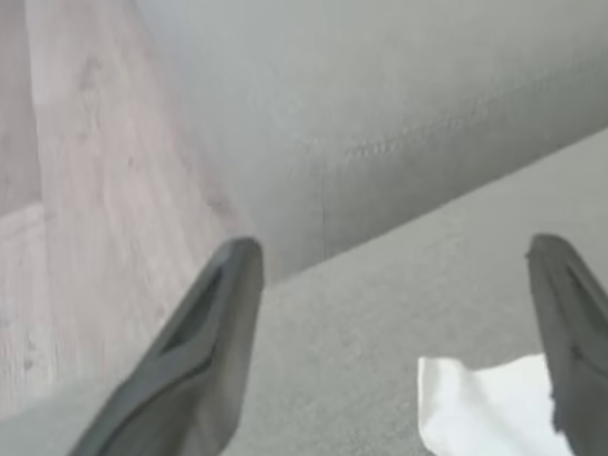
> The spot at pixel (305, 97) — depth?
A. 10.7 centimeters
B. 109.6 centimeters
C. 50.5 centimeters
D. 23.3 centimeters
C
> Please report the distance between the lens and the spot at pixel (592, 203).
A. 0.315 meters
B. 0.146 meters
A
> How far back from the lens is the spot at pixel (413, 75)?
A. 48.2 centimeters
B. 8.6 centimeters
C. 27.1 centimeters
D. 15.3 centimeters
A
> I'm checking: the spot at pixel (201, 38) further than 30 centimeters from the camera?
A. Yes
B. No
A
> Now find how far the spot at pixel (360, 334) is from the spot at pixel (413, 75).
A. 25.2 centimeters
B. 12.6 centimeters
A
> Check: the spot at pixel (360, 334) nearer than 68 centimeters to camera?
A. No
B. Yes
B
